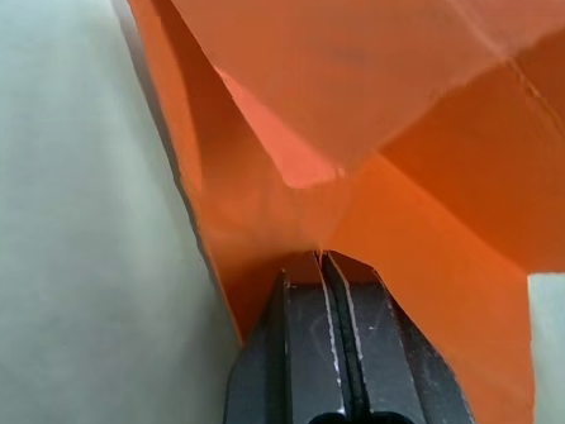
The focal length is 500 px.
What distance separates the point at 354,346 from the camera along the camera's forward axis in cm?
6.5

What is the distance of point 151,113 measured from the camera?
104mm

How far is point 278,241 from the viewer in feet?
0.311

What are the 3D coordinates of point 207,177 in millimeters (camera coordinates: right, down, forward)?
(-14, -6, 95)

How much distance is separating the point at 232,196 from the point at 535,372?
9.8 centimetres

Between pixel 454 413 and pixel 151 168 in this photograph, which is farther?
pixel 151 168

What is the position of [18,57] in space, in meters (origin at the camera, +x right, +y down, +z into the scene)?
(-0.054, -0.031, 0.104)

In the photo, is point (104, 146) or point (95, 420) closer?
point (95, 420)

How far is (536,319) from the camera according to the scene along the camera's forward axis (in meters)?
0.143

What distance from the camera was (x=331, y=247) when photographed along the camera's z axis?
0.347ft

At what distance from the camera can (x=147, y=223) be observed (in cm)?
9.7

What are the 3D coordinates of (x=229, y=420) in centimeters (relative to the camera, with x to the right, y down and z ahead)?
(-0.6, 2.5, 5.9)

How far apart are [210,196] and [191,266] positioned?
1.4 centimetres

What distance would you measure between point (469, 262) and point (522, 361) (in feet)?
0.097

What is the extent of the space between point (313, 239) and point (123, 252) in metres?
0.036

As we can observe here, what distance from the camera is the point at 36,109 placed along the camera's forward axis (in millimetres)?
99

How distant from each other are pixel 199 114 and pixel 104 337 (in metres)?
0.044

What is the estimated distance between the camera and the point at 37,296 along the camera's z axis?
80mm

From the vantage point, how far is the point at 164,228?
0.322 ft

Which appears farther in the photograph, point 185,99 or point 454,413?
point 185,99
